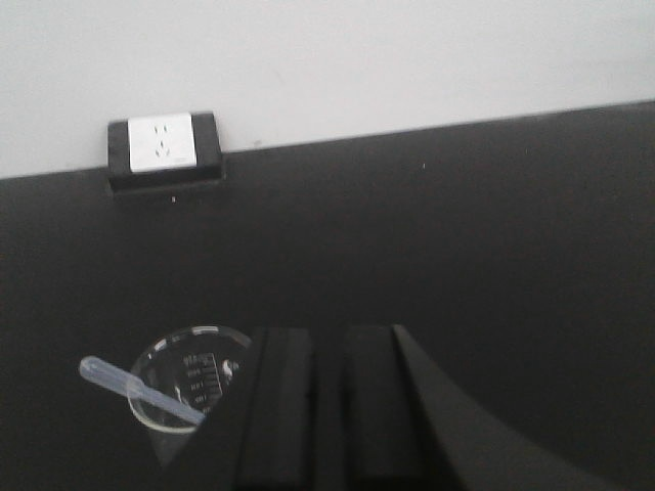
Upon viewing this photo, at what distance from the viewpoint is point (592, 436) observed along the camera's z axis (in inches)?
14.07

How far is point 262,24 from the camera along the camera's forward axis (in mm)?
666

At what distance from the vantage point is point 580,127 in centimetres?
77.2

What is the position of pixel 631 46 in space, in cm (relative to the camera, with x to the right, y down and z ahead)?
(46.7, -28.1, 77.9)

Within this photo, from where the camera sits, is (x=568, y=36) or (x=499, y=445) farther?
(x=568, y=36)

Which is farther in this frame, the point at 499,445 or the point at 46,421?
the point at 46,421

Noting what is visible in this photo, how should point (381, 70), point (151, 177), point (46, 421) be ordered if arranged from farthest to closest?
point (381, 70) > point (151, 177) > point (46, 421)

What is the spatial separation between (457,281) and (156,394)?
0.305m

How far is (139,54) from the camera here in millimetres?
660

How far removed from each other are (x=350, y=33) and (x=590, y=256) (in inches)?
16.37

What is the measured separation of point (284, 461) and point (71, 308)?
1.576ft

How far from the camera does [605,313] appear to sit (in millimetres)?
454

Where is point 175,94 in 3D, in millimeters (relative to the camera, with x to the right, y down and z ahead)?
(-208, -186, 696)

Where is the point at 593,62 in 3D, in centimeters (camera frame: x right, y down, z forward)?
(40.8, -25.7, 78.2)

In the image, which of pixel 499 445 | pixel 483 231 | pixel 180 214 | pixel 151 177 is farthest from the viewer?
pixel 151 177

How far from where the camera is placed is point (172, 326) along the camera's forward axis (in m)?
0.461

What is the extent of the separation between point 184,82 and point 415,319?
457mm

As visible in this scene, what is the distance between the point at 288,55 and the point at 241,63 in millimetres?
65

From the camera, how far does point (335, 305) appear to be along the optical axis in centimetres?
47.3

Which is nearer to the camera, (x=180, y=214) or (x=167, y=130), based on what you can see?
(x=180, y=214)

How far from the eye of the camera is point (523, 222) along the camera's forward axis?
57.3 cm

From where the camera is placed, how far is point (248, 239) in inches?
22.36

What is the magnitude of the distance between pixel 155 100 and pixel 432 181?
15.41 inches
